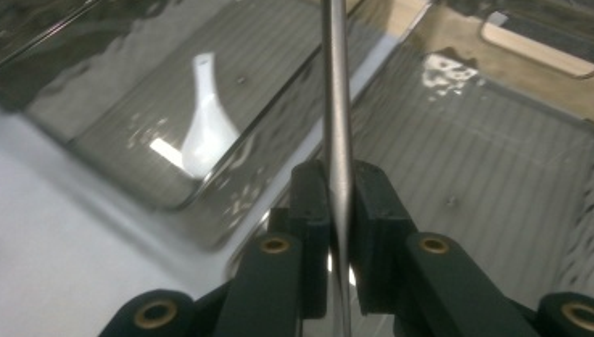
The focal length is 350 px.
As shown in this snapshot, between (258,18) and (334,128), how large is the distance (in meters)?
0.282

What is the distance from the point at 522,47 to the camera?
258 mm

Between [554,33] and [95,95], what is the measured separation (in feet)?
1.106

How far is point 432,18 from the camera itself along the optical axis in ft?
0.864

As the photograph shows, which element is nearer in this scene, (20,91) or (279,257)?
(279,257)

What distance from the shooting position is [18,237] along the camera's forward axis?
0.771 ft

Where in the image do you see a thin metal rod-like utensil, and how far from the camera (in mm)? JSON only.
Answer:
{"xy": [334, 92], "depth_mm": 89}

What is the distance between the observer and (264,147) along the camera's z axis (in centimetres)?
20.8

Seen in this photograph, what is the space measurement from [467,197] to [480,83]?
0.110 meters

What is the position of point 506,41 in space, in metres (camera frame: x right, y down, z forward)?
(0.160, -0.097, 0.262)

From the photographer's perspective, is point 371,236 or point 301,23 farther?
point 301,23

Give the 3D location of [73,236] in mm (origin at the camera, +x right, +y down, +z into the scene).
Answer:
(-149, 45, 235)

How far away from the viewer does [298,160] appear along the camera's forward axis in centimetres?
25.7

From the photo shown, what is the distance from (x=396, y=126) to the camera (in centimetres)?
26.9

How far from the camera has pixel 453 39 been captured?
0.938ft

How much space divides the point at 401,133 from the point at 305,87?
9.2 centimetres

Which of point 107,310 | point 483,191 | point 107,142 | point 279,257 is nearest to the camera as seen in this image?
point 279,257

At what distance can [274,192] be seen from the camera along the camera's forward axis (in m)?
0.246
